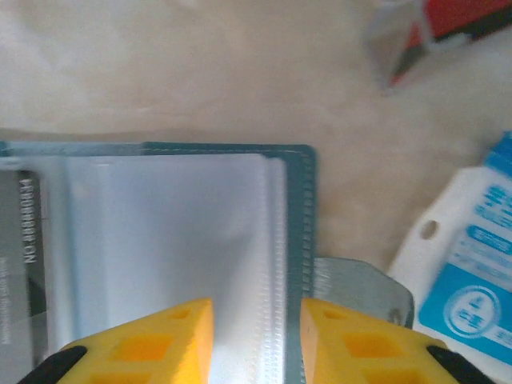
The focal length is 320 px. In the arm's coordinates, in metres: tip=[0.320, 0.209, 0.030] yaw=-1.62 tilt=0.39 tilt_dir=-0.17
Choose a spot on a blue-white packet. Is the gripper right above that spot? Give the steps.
Blue-white packet: pixel (472, 272)
Spot straight below the gripper: (254, 287)
Error right in the image ≈ 0.083 m
Error up in the image ≈ 0.004 m
Image right, in the arm's axes = (cos(yaw), sin(yaw)) = (cos(-1.62), sin(-1.62)) = (-0.049, -0.999)
Image up, in the arm's axes = (-sin(yaw), cos(yaw)) = (0.999, -0.049)
Move = error right × image right + error up × image up = 0.083 × (-0.049, -0.999) + 0.004 × (0.999, -0.049) = (0.000, -0.083) m
Target = tip + move = (0.320, 0.209) + (0.000, -0.083) = (0.320, 0.126) m
Length of the move = √(0.000² + (-0.083)²) = 0.083 m
Lined up (within 0.02 m)? 0.083 ≥ 0.02, so no
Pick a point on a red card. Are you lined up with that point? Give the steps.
Red card: pixel (456, 20)
Spot straight below the gripper: (254, 287)
Error right in the image ≈ 0.058 m
Error up in the image ≈ 0.085 m
Image right, in the arm's axes = (cos(yaw), sin(yaw)) = (cos(-1.62), sin(-1.62)) = (-0.049, -0.999)
Image up, in the arm's axes = (-sin(yaw), cos(yaw)) = (0.999, -0.049)
Move = error right × image right + error up × image up = 0.058 × (-0.049, -0.999) + 0.085 × (0.999, -0.049) = (0.082, -0.062) m
Target = tip + move = (0.320, 0.209) + (0.082, -0.062) = (0.402, 0.147) m
Length of the move = √(0.082² + (-0.062)²) = 0.103 m
Lined up (within 0.02 m)? 0.103 ≥ 0.02, so no
